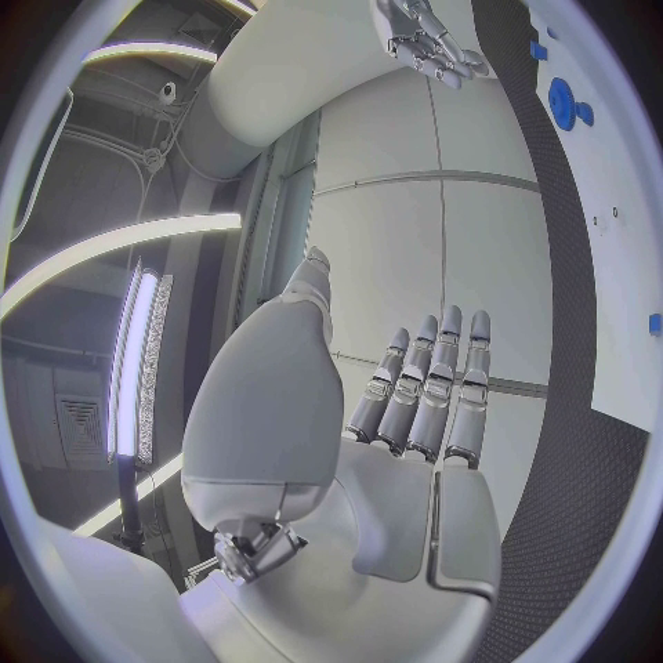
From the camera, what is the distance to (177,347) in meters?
1.538

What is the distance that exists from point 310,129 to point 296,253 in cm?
131.9

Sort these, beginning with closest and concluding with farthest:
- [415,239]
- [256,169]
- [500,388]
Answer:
[500,388] < [415,239] < [256,169]

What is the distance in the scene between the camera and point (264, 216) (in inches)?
74.49

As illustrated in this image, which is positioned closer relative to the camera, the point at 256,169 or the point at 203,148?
the point at 203,148

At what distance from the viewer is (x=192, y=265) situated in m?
1.624

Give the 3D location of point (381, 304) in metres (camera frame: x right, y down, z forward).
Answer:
(0.270, -0.133, 1.044)

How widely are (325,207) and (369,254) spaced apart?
46.5 centimetres

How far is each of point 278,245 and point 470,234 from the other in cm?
182.7

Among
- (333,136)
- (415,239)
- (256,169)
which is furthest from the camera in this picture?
(256,169)

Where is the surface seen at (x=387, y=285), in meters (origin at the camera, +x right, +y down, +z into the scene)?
(0.299, -0.220, 1.024)

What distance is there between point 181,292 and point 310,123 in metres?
2.172

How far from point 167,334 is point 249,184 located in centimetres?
156.8

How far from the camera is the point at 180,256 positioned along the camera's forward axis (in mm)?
1489

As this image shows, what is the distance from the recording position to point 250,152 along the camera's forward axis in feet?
4.758

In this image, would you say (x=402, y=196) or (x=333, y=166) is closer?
(x=402, y=196)

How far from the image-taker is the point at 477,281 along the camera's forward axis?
76.9 cm

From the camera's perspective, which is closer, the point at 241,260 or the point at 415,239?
the point at 415,239

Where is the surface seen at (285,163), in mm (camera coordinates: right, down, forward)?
(-634, -1757, 2001)

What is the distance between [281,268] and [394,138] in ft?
4.683

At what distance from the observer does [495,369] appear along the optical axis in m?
0.714

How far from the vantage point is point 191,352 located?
1.637 meters

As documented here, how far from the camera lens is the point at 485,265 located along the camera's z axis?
2.438ft
